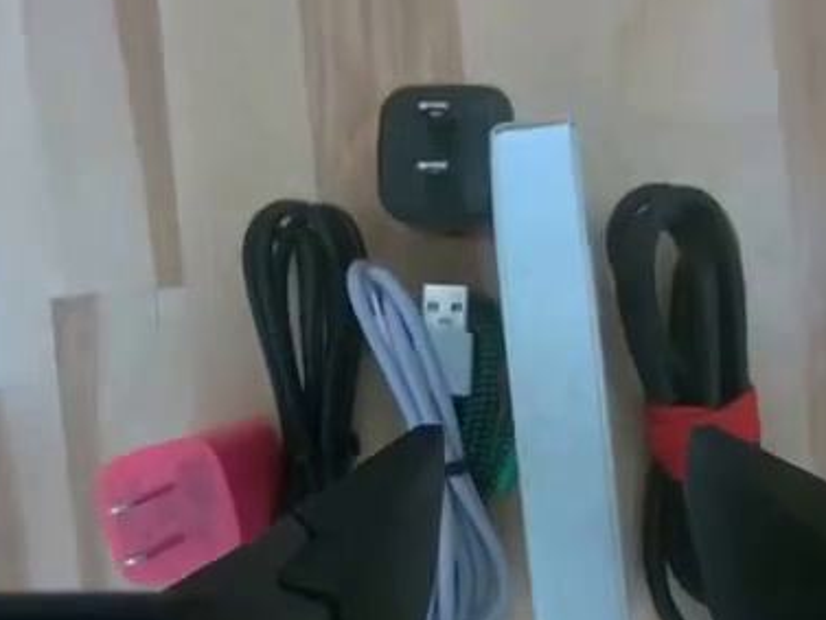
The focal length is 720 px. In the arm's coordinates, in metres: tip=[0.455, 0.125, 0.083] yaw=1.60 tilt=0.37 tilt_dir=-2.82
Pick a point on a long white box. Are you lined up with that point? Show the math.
Long white box: at (568, 456)
Going straight down, the gripper lands at: (569, 437)
Error right in the picture ≈ 0.000 m
Error up in the picture ≈ -0.003 m
Picture right, in the arm's axes = (cos(yaw), sin(yaw)) = (cos(1.60), sin(1.60)) = (-0.029, 1.000)
Picture up, in the arm's axes = (-sin(yaw), cos(yaw)) = (-1.000, -0.029)
Move = error right × picture right + error up × picture up = 0.000 × (-0.029, 1.000) + (-0.003) × (-1.000, -0.029) = (0.003, 0.000) m
Target = tip + move = (0.455, 0.125) + (0.003, 0.000) = (0.458, 0.125) m
Distance to move = √(0.003² + 0.000²) = 0.003 m
Lined up (within 0.02 m)? 0.003 < 0.02, so yes
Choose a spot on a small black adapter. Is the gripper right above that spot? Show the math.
Small black adapter: at (445, 154)
Going straight down, the gripper lands at: (569, 437)
Error right in the picture ≈ -0.029 m
Error up in the picture ≈ 0.060 m
Picture right, in the arm's axes = (cos(yaw), sin(yaw)) = (cos(1.60), sin(1.60)) = (-0.029, 1.000)
Picture up, in the arm's axes = (-sin(yaw), cos(yaw)) = (-1.000, -0.029)
Move = error right × picture right + error up × picture up = -0.029 × (-0.029, 1.000) + 0.060 × (-1.000, -0.029) = (-0.059, -0.031) m
Target = tip + move = (0.455, 0.125) + (-0.059, -0.031) = (0.396, 0.094) m
Distance to move = √((-0.059)² + (-0.031)²) = 0.067 m
Lined up (within 0.02 m)? 0.067 ≥ 0.02, so no
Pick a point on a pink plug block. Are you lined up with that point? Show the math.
Pink plug block: at (189, 504)
Going straight down, the gripper lands at: (569, 437)
Error right in the picture ≈ -0.094 m
Error up in the picture ≈ -0.025 m
Picture right, in the arm's axes = (cos(yaw), sin(yaw)) = (cos(1.60), sin(1.60)) = (-0.029, 1.000)
Picture up, in the arm's axes = (-sin(yaw), cos(yaw)) = (-1.000, -0.029)
Move = error right × picture right + error up × picture up = -0.094 × (-0.029, 1.000) + (-0.025) × (-1.000, -0.029) = (0.028, -0.093) m
Target = tip + move = (0.455, 0.125) + (0.028, -0.093) = (0.483, 0.032) m
Distance to move = √(0.028² + (-0.093)²) = 0.097 m
Lined up (within 0.02 m)? 0.097 ≥ 0.02, so no
